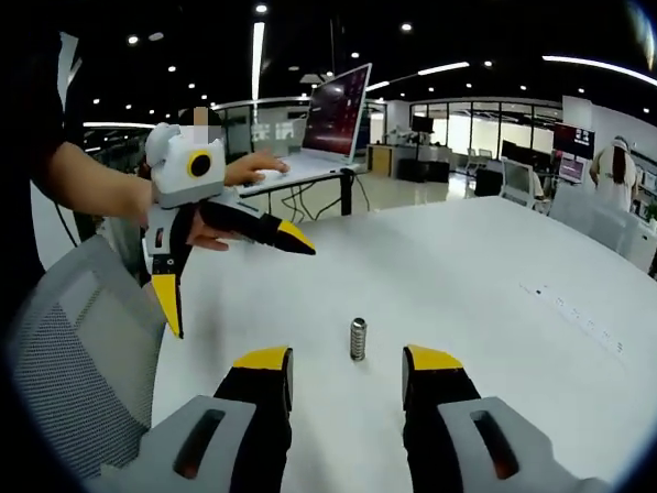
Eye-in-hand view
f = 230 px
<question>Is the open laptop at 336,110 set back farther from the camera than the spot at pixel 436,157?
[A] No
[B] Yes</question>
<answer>A</answer>
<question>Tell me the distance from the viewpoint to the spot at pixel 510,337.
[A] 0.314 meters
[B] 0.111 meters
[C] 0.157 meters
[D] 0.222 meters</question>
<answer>D</answer>
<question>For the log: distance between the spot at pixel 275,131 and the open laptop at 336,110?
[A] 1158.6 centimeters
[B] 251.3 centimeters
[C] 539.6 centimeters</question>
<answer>C</answer>
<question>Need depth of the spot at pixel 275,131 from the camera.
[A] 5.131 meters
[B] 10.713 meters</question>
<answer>A</answer>
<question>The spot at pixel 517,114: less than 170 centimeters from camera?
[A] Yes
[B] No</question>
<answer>B</answer>
